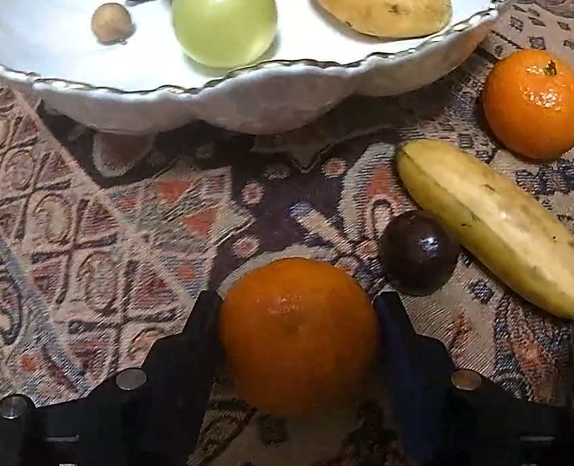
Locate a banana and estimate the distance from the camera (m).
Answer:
(498,224), 0.121 m

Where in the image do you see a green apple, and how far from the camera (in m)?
(226, 15), 0.151 m

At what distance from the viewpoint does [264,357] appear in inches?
3.89

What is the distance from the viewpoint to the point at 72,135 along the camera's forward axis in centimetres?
18.1

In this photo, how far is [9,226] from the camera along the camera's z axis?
16.0 centimetres

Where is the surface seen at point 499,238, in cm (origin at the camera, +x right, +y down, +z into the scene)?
(6.8, 0.3, 12.2)

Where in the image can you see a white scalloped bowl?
(47, 9)

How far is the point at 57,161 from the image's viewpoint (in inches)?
6.88

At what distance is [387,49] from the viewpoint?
173 millimetres

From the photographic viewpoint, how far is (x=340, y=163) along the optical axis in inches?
6.41

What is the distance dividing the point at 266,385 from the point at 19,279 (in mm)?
120

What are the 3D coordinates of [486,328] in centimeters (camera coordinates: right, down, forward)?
(6.8, 3.4, 12.9)

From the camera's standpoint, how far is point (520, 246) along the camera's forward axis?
118 millimetres

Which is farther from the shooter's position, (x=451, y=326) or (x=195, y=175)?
(x=195, y=175)

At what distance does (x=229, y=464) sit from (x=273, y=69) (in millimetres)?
117

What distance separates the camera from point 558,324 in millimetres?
126

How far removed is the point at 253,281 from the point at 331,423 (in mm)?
54

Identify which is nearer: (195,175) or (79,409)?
(79,409)

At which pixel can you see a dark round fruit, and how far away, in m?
(419, 251), 0.124 m

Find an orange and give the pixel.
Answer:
(300,335)

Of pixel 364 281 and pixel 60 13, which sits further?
pixel 60 13
